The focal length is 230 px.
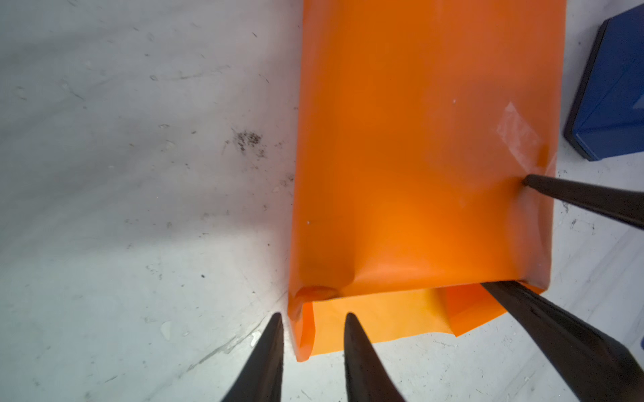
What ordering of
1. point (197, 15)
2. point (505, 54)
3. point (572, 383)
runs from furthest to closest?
point (197, 15)
point (505, 54)
point (572, 383)

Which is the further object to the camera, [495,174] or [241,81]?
[241,81]

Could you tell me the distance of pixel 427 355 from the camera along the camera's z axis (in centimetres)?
20.6

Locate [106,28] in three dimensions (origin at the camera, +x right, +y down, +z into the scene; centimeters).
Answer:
(-11.8, -8.9, 12.7)

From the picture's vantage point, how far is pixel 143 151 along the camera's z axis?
0.134 m

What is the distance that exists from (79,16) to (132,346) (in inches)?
6.96

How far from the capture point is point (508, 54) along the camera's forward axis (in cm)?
11.7

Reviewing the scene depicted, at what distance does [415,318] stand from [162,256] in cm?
20.2

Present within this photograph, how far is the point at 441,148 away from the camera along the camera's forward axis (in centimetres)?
10.3

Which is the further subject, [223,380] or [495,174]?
[223,380]

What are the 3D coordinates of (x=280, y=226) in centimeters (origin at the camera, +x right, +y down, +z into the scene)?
(-2.5, 1.9, 16.0)

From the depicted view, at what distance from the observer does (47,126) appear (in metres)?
0.120

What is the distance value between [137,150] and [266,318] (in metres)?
0.129

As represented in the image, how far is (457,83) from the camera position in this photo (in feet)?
0.346

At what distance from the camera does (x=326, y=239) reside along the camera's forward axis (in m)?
0.097

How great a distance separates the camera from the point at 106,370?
13.2 centimetres

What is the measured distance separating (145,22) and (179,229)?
11.6 centimetres
